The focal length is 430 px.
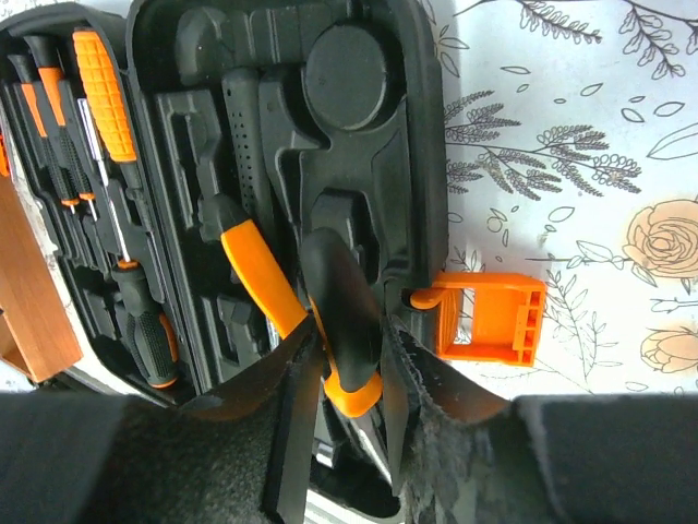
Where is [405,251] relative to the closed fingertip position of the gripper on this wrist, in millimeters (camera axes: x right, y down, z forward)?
(19, -24, 2)

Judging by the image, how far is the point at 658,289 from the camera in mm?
139

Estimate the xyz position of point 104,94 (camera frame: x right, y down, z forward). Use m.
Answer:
(-0.122, -0.085, 0.207)

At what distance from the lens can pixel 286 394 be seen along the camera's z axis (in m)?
0.079

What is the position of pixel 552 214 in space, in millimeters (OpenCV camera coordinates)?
(70, -18, 148)

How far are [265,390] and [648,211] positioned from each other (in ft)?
0.419

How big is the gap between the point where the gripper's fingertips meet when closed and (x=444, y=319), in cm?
3.7

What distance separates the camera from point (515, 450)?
3.5 centimetres

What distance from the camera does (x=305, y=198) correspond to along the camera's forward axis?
19.2 cm

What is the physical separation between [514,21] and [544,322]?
0.106 meters

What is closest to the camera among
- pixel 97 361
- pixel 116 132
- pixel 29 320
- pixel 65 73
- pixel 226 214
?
pixel 226 214

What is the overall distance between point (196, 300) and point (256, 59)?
0.129 meters

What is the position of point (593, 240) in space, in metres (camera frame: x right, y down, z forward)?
(0.082, -0.009, 0.144)

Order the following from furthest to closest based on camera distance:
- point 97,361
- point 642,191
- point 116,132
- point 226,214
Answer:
point 97,361, point 116,132, point 226,214, point 642,191

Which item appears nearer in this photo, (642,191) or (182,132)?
(642,191)

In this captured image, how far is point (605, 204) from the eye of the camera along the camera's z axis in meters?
0.138

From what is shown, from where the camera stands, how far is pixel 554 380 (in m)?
0.172

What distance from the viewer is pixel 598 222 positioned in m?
0.141

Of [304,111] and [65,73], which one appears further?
[65,73]

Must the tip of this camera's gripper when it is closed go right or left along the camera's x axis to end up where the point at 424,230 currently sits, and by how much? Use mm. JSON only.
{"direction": "right", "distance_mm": 25}

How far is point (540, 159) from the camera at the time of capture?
144mm

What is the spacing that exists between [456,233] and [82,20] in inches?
8.00

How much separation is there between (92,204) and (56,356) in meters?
0.254

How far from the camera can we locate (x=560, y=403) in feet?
0.108

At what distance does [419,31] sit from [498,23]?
3.2 centimetres

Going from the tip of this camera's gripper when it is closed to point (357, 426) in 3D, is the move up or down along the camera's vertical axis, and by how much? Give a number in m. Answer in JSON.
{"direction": "down", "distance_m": 0.058}

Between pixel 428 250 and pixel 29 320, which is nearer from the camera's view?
pixel 428 250
